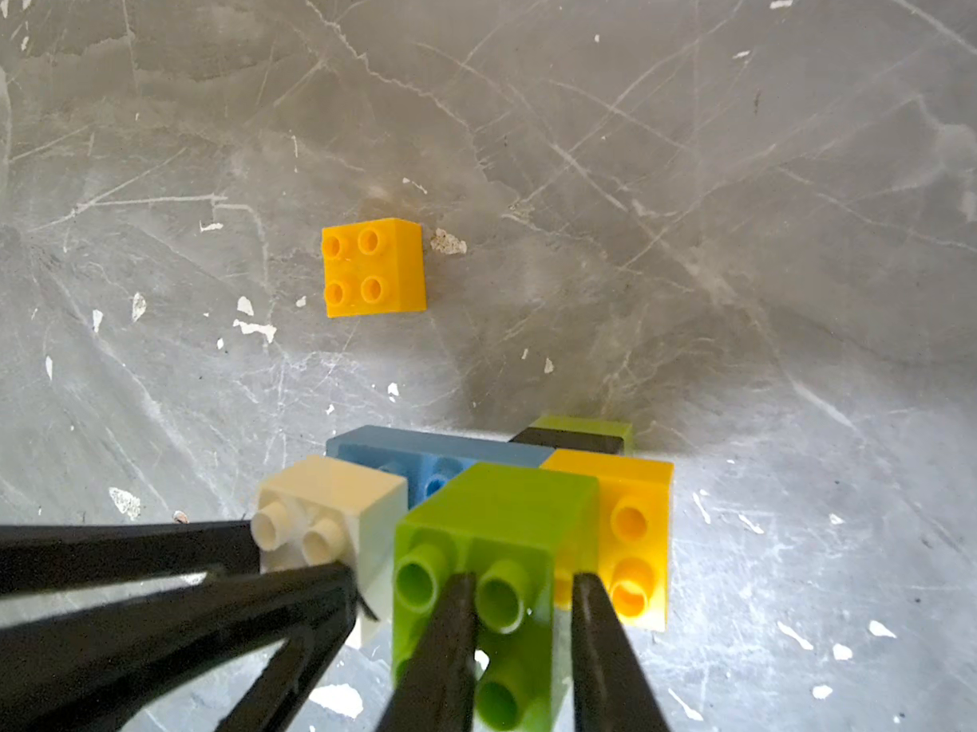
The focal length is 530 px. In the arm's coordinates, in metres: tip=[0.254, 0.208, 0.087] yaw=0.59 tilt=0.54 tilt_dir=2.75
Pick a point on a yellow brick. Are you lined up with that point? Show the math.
Yellow brick: at (373, 252)
Where the gripper would land: (522, 600)
Offset right in the image ≈ -0.074 m
Offset up in the image ≈ 0.062 m
Image right, in the arm's axes = (cos(yaw), sin(yaw)) = (cos(0.59), sin(0.59)) = (0.831, 0.556)
Image up, in the arm's axes = (-sin(yaw), cos(yaw)) = (-0.556, 0.831)
Move = offset right × image right + offset up × image up = -0.074 × (0.831, 0.556) + 0.062 × (-0.556, 0.831) = (-0.096, 0.010) m
New position = tip + move = (0.254, 0.208) + (-0.096, 0.010) = (0.158, 0.218) m
Distance to move = √((-0.096)² + 0.010²) = 0.097 m
Lined up (within 0.02 m)? 0.097 ≥ 0.02, so no
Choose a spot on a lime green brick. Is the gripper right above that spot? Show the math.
Lime green brick: at (511, 521)
Where the gripper would land: (522, 600)
Offset right in the image ≈ -0.001 m
Offset up in the image ≈ 0.014 m
Image right, in the arm's axes = (cos(yaw), sin(yaw)) = (cos(0.59), sin(0.59)) = (0.831, 0.556)
Image up, in the arm's axes = (-sin(yaw), cos(yaw)) = (-0.556, 0.831)
Move = offset right × image right + offset up × image up = -0.001 × (0.831, 0.556) + 0.014 × (-0.556, 0.831) = (-0.009, 0.011) m
New position = tip + move = (0.254, 0.208) + (-0.009, 0.011) = (0.245, 0.219) m
Distance to move = √((-0.009)² + 0.011²) = 0.014 m
Lined up (within 0.02 m)? 0.014 < 0.02, so yes
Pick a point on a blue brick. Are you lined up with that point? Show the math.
Blue brick: at (426, 458)
Where the gripper would land: (522, 600)
Offset right in the image ≈ -0.035 m
Offset up in the image ≈ 0.011 m
Image right, in the arm's axes = (cos(yaw), sin(yaw)) = (cos(0.59), sin(0.59)) = (0.831, 0.556)
Image up, in the arm's axes = (-sin(yaw), cos(yaw)) = (-0.556, 0.831)
Move = offset right × image right + offset up × image up = -0.035 × (0.831, 0.556) + 0.011 × (-0.556, 0.831) = (-0.035, -0.010) m
New position = tip + move = (0.254, 0.208) + (-0.035, -0.010) = (0.219, 0.198) m
Distance to move = √((-0.035)² + (-0.010)²) = 0.036 m
Lined up (within 0.02 m)? 0.036 ≥ 0.02, so no
